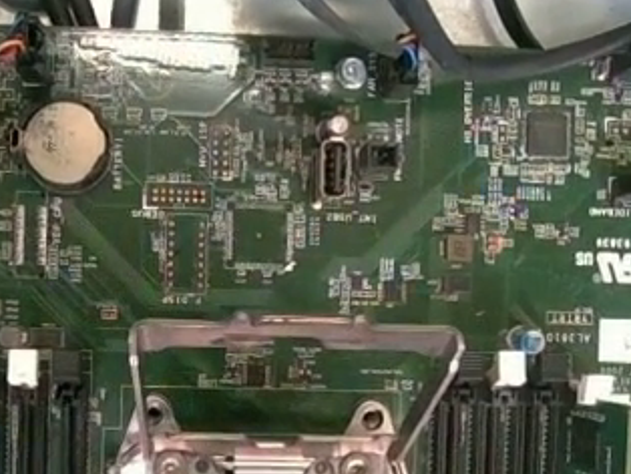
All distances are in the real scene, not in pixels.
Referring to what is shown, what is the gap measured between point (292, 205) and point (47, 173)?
2.42 inches

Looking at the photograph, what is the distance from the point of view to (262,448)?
190 millimetres

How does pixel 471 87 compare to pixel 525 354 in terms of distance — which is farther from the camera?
pixel 471 87

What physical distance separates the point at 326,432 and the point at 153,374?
0.153 ft

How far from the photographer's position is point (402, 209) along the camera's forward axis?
21.1 cm

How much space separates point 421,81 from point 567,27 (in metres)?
0.05

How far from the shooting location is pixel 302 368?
0.20 meters

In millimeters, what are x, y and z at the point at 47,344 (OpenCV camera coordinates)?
(-67, 27, 193)

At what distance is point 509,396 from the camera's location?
0.20 meters

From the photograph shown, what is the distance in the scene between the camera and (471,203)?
21.4 centimetres

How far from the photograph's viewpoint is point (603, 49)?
0.21 metres

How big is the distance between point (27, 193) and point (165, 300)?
0.04 metres

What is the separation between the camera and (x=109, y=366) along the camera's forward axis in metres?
0.20

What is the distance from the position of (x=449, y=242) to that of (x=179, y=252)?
0.226 feet

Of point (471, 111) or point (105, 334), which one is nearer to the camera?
point (105, 334)

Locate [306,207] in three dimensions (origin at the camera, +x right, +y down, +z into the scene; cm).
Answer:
(-0.3, -0.7, 20.7)

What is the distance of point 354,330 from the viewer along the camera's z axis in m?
0.20

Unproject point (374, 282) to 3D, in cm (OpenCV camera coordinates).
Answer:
(1.5, 1.2, 20.8)

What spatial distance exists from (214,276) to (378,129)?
0.186 ft

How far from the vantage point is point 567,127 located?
0.22m
